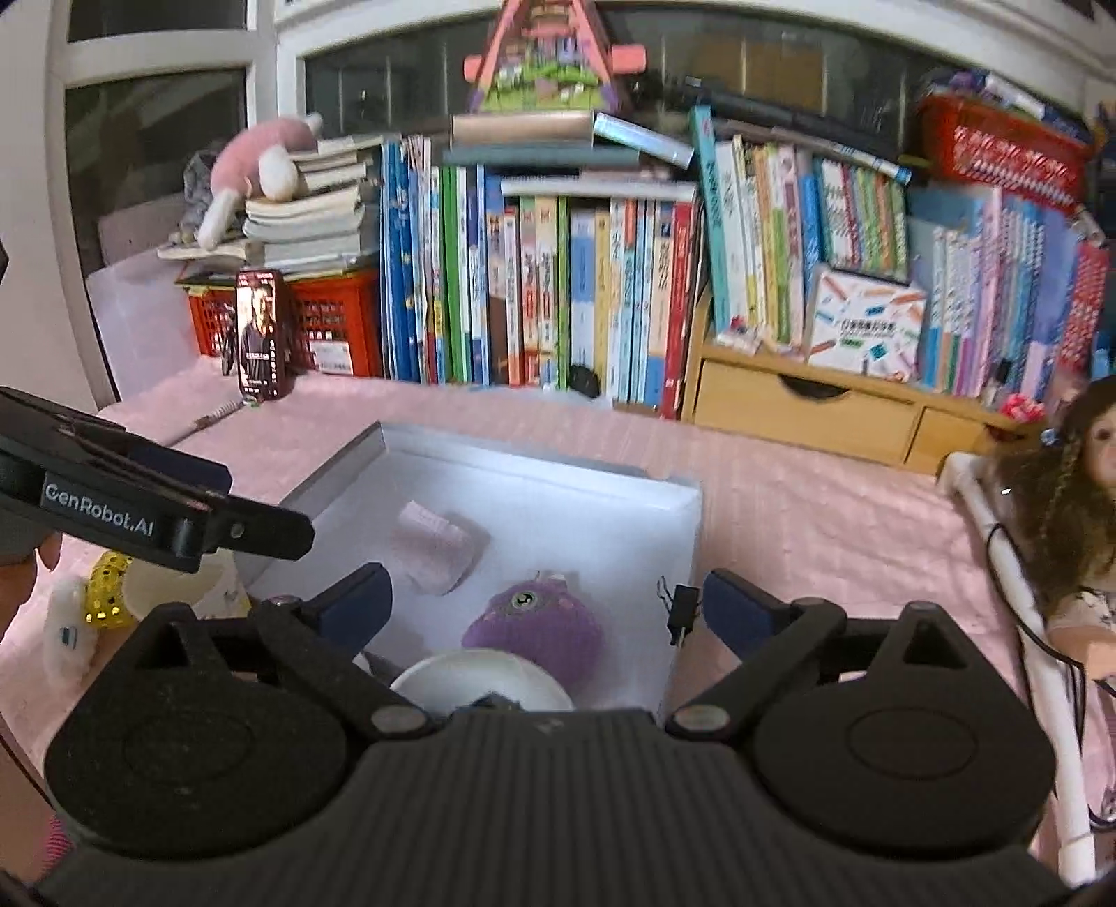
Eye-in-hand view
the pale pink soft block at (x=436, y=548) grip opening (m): 0.059
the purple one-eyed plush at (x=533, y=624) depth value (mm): 271
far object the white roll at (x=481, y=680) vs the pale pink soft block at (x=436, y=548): pale pink soft block
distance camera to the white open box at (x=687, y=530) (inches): 14.5
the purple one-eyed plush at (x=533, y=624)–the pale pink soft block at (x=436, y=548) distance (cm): 8.4
